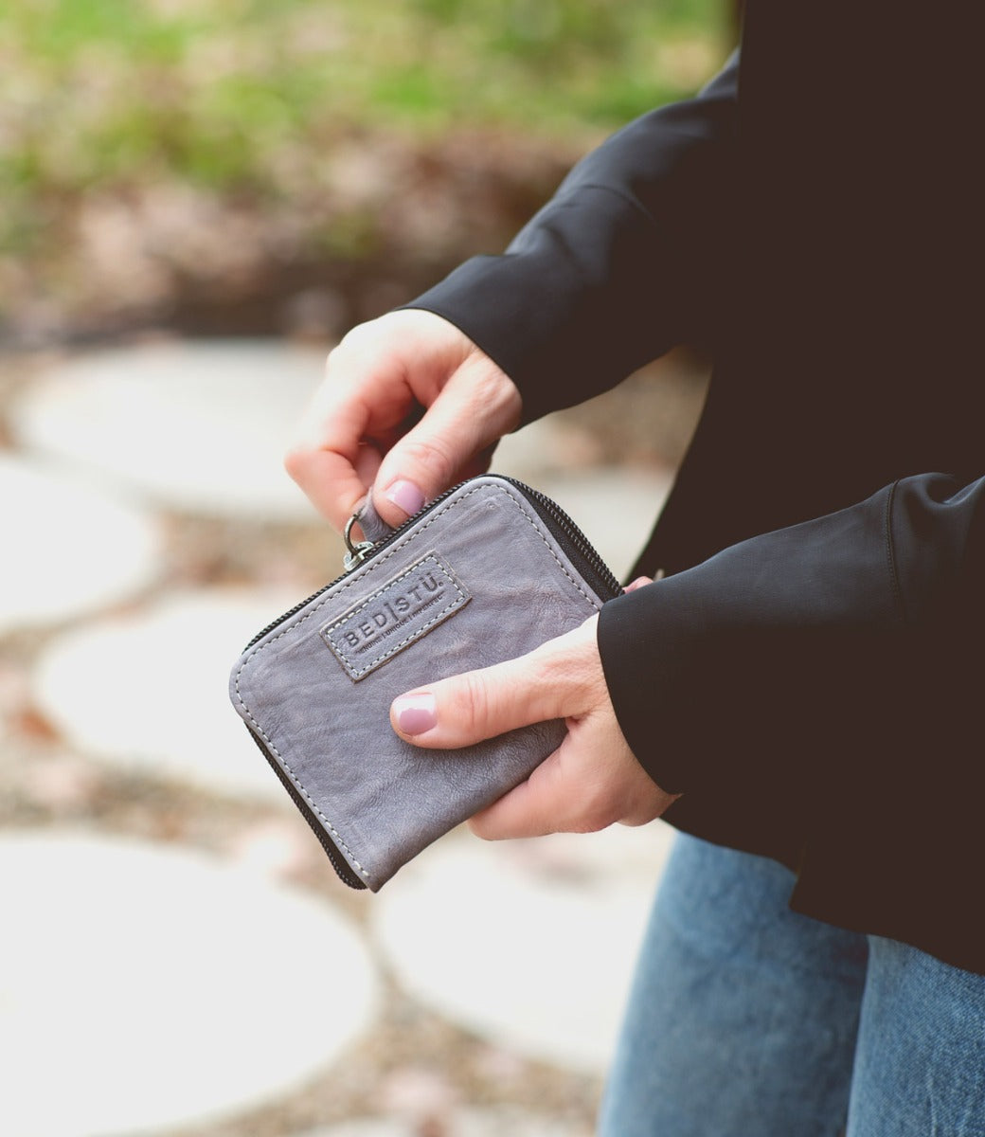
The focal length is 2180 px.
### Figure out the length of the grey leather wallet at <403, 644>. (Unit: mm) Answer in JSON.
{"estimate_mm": 127}

